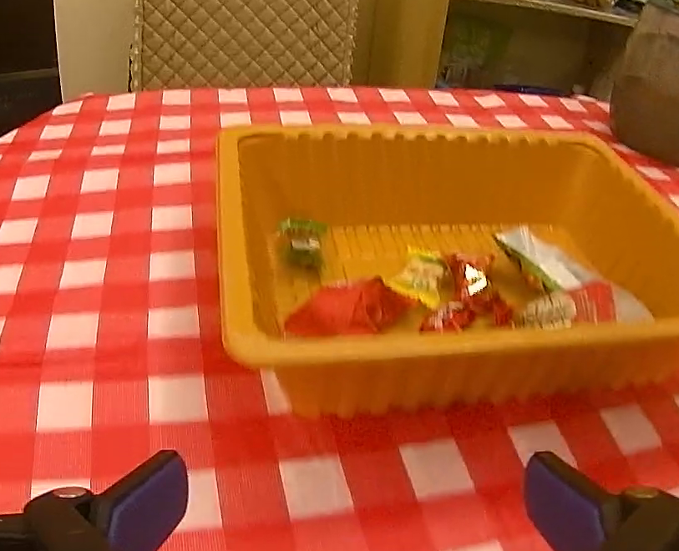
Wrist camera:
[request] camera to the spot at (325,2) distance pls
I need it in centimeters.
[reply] Around 109.8 cm
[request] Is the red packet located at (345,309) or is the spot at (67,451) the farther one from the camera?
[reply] The red packet located at (345,309)
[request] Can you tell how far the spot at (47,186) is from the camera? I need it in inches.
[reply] Around 16.7 in
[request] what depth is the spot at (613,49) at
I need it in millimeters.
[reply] Around 1312 mm
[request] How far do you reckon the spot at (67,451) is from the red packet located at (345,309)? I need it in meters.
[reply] Around 0.147 m
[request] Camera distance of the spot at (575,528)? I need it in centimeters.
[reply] Around 10.6 cm
